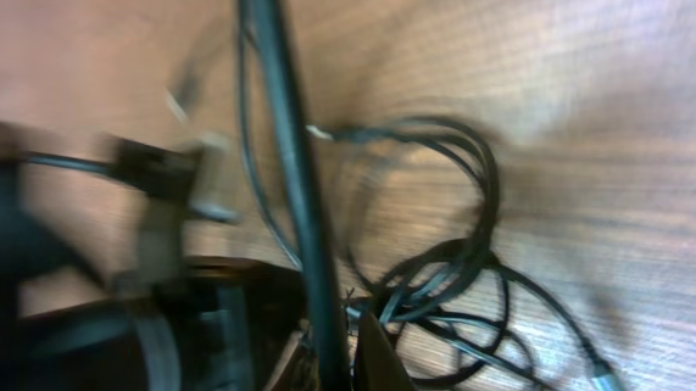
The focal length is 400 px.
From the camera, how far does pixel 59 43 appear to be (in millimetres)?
437

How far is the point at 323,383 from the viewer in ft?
0.20

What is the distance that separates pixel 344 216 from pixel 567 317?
0.14 m

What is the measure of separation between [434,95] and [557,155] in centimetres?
6.9

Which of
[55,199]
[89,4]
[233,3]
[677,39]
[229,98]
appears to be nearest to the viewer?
[677,39]

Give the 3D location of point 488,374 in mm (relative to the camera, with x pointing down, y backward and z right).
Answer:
(107, -235, 84)

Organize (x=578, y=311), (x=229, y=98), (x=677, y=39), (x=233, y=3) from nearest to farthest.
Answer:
(x=677, y=39), (x=578, y=311), (x=233, y=3), (x=229, y=98)

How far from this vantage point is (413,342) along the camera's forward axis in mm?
260

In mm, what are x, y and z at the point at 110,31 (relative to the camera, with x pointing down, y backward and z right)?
(-157, -374, -226)

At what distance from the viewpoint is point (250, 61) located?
0.924 feet

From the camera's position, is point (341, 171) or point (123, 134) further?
point (123, 134)

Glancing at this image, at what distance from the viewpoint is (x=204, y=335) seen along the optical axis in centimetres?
16.8

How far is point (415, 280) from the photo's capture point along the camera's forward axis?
24.2 centimetres

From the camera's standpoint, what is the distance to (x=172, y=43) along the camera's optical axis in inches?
12.81

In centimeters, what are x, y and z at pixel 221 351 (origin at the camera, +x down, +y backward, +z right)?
(6.5, -16.6, -5.3)

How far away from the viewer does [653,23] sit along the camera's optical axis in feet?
0.51

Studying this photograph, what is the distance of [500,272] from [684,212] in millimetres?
86

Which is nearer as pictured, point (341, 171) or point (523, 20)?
point (523, 20)

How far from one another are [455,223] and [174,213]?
0.15 m

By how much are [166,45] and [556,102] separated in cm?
30.4

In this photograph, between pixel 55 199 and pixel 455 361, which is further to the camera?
pixel 55 199

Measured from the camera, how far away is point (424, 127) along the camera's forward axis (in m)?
0.22

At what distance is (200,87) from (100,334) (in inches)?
8.83
